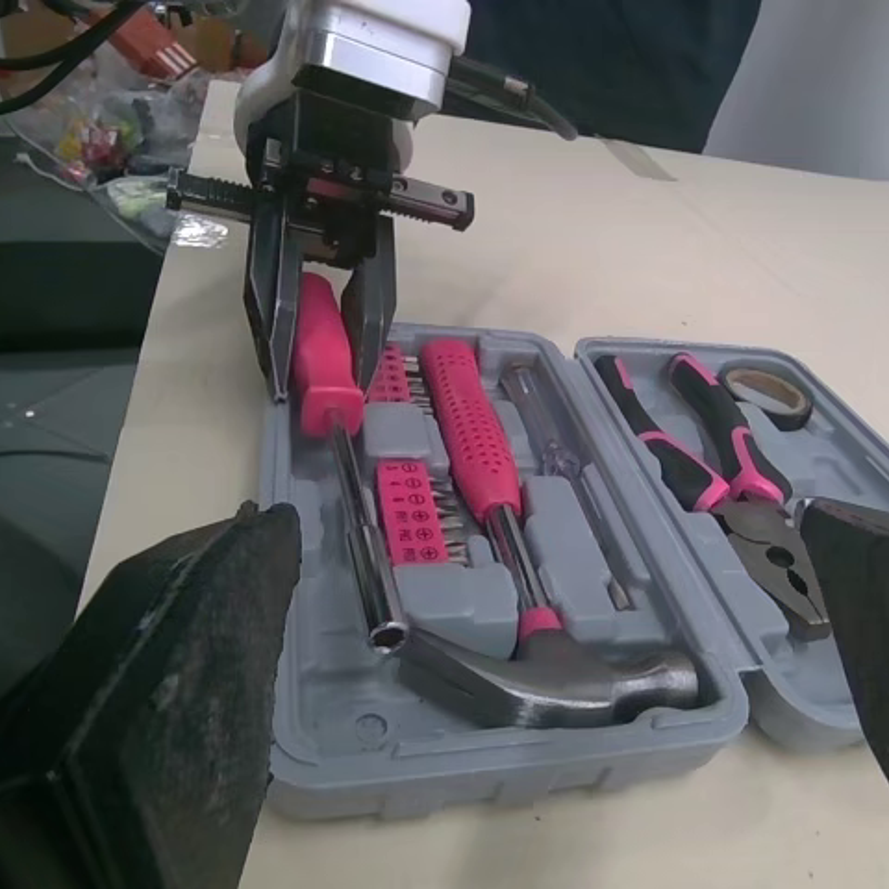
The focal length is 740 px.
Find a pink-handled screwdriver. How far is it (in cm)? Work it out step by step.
Pixel: (486, 473)
Opposite edges: (463, 497), (517, 478)
Size in pixels = sqrt((517 - 463)^2 + (497 - 478)^2) = 57 px
Physical size ≈ 1.8 cm
Depth = focal length * physical size / size in pixels = 740 * 1.8 / 57 = 23.4 cm
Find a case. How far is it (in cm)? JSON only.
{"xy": [362, 745], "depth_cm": 16.5}
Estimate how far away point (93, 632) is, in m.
0.06
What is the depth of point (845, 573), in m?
0.09
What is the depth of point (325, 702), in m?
0.17
